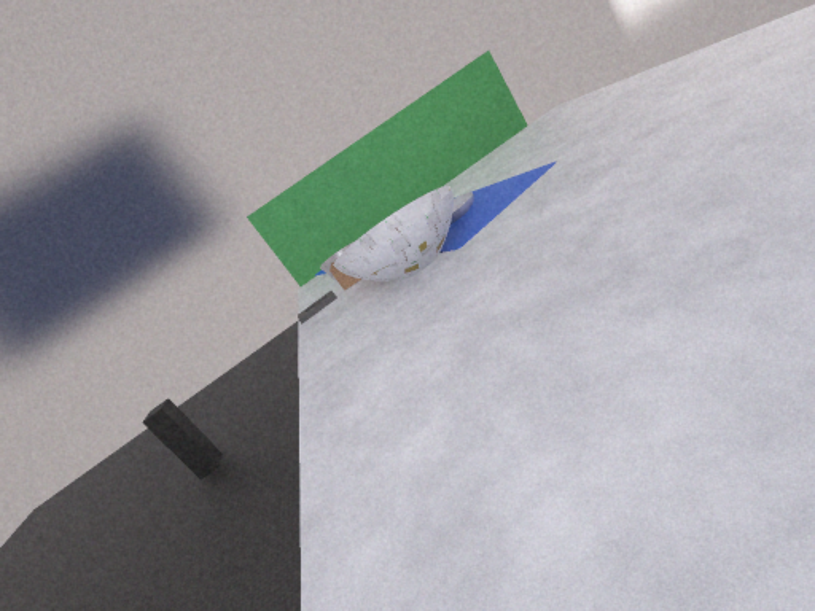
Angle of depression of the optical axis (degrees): 17
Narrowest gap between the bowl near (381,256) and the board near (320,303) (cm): 11.4
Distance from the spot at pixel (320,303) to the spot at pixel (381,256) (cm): 27.3
